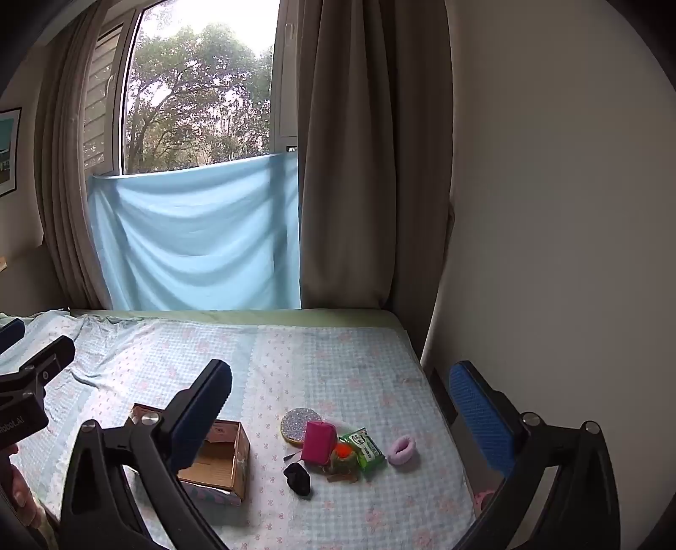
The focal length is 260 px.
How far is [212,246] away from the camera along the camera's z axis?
109.8cm

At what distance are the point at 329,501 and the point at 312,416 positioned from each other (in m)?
0.227

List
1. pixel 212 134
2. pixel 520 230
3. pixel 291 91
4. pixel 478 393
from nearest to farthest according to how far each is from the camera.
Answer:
pixel 478 393
pixel 520 230
pixel 291 91
pixel 212 134

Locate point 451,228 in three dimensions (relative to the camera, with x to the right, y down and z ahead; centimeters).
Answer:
(40.1, -21.1, 83.7)

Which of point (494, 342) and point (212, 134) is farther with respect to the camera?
point (212, 134)

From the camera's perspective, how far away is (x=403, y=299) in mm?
1011

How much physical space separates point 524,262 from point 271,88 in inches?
44.33

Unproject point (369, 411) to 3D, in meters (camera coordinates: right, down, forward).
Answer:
(0.080, 0.317, 0.610)

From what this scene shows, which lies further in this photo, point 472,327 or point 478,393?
point 472,327

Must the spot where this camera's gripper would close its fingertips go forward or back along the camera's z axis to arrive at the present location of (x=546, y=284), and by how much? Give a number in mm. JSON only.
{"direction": "forward", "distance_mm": 285}

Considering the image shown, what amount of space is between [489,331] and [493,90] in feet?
2.254

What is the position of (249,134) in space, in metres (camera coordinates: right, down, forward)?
(-0.387, -0.672, 0.945)

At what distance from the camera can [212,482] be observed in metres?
0.404

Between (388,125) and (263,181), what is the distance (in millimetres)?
564

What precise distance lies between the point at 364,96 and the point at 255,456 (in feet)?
3.407

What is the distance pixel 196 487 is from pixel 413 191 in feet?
3.368

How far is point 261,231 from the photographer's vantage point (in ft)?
3.619

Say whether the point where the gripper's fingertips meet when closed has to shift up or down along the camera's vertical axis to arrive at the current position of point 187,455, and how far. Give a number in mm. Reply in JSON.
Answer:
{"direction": "down", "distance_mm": 21}

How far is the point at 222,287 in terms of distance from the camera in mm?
1197

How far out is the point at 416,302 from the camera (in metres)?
1.002

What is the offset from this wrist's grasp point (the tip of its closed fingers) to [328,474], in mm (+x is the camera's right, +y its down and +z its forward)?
(-21, 369, 331)

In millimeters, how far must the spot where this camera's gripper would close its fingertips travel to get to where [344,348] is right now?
713

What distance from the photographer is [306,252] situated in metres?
0.946

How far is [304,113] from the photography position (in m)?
0.727

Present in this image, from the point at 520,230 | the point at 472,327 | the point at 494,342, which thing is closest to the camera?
the point at 520,230

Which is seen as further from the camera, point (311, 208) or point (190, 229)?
point (190, 229)

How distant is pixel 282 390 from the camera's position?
0.672m
